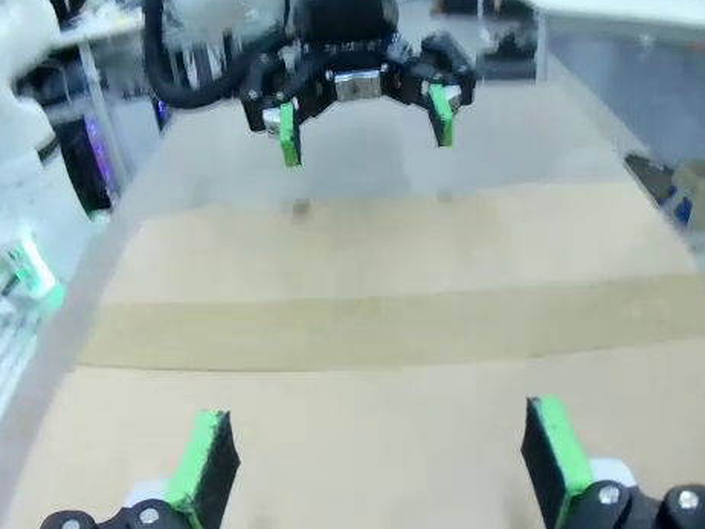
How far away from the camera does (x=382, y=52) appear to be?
0.35 m

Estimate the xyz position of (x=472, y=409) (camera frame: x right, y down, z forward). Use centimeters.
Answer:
(5.0, 6.1, 22.4)

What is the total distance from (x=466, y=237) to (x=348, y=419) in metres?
0.14

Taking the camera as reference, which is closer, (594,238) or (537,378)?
(537,378)

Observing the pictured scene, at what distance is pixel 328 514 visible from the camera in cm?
18.9

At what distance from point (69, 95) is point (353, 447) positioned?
2.34m

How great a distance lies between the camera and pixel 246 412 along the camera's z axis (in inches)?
9.13

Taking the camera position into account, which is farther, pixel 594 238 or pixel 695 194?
pixel 695 194

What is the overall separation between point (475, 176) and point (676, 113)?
2965mm

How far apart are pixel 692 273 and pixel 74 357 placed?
1.470 ft

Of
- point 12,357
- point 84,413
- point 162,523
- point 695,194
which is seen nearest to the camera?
point 162,523

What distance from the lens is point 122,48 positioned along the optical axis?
2.05 meters

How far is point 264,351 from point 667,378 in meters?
0.19

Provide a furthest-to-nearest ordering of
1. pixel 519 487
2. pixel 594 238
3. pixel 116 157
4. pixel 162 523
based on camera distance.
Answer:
pixel 116 157
pixel 594 238
pixel 519 487
pixel 162 523

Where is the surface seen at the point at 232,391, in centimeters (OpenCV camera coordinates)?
(-5.4, 5.7, 24.3)

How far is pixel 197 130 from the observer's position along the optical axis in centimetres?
73.7

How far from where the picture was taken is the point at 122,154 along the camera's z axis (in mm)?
2132

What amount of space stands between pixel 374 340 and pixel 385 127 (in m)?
0.47

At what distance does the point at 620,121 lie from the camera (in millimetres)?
2745

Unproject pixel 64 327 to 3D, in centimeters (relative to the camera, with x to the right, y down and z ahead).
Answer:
(-25.2, 5.5, 43.8)

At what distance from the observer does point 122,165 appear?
216.2 centimetres

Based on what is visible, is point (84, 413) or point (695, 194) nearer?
point (84, 413)

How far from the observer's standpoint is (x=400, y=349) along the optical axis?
255mm
